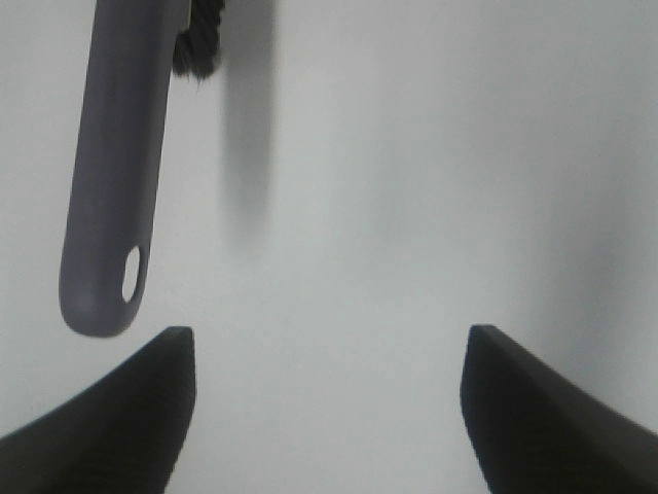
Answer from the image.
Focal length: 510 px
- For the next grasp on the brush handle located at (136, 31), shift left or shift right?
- left
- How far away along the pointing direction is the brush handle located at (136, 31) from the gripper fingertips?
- about 11.3 cm
